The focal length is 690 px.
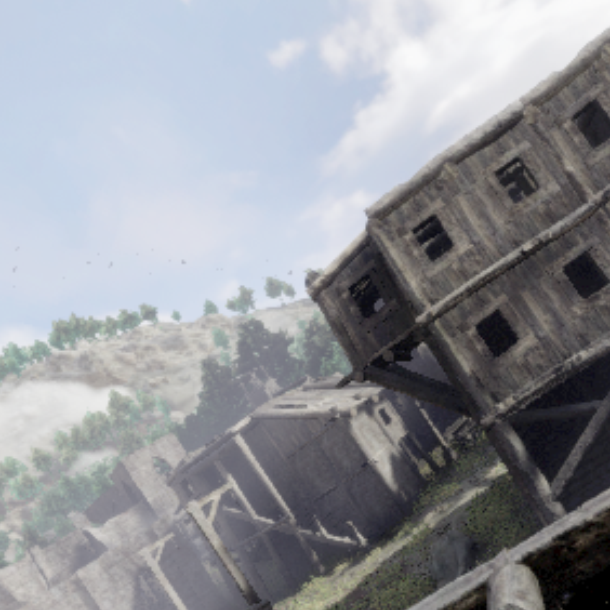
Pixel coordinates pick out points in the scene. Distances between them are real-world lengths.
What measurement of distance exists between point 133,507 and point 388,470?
4062cm

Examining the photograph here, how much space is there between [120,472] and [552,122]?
6323 cm

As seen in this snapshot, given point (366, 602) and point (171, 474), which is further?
point (171, 474)

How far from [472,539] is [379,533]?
1385 cm

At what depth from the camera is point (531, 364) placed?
1562 centimetres

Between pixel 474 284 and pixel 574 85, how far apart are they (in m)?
5.08

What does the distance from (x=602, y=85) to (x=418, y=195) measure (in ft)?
15.8

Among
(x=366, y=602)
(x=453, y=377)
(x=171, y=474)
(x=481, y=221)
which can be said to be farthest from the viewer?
(x=171, y=474)

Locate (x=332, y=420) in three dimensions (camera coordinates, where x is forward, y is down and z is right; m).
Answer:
(36.04, 6.24, 1.55)

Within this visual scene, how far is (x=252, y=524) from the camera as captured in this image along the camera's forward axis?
133 feet

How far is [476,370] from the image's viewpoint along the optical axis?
15.9 meters

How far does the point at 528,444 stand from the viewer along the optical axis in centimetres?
1744

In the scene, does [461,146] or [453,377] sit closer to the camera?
[461,146]

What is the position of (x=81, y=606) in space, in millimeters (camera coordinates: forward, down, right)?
(40659, 18002, -13061)

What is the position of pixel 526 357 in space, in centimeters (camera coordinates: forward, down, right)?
(1567, 128, 523)

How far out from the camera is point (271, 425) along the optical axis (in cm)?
3899

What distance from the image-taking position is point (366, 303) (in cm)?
2358

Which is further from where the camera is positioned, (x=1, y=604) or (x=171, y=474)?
(x=1, y=604)

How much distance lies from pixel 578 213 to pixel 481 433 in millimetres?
27207

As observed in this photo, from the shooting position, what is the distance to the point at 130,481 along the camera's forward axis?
69.1m

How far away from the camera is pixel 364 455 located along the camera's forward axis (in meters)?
35.4

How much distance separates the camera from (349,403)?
1474 inches

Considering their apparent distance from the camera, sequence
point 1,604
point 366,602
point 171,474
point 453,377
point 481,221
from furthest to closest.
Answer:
point 1,604, point 171,474, point 366,602, point 453,377, point 481,221
